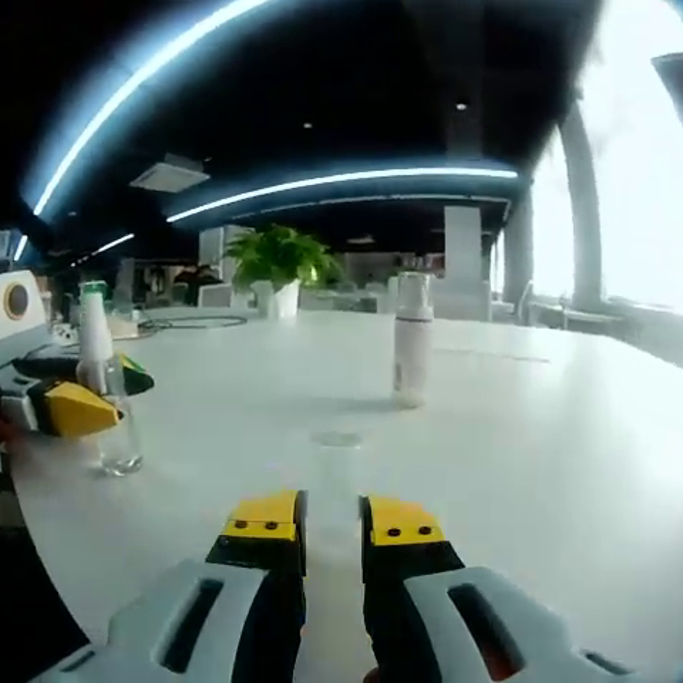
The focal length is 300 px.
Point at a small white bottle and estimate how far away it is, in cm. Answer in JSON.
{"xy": [414, 305], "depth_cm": 25.8}
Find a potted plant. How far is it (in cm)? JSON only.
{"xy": [279, 259], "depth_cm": 89.0}
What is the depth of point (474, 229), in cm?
483.0
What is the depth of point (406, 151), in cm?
314.1
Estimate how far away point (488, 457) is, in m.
0.181
